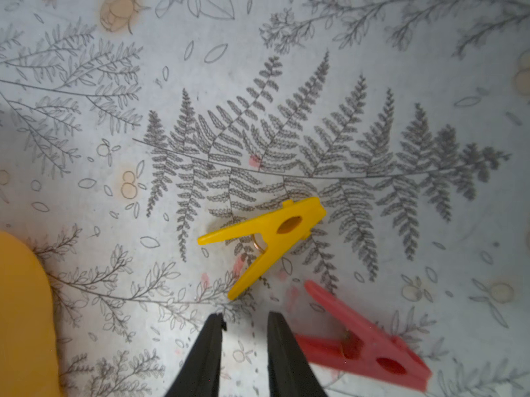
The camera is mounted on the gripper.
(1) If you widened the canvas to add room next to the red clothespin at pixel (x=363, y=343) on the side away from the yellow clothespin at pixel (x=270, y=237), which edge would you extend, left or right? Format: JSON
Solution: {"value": "right"}
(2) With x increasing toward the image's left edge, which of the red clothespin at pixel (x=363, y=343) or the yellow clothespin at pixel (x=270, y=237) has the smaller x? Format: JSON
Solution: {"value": "the red clothespin"}
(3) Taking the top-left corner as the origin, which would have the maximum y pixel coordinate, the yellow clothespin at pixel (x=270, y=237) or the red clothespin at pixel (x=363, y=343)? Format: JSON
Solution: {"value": "the red clothespin"}
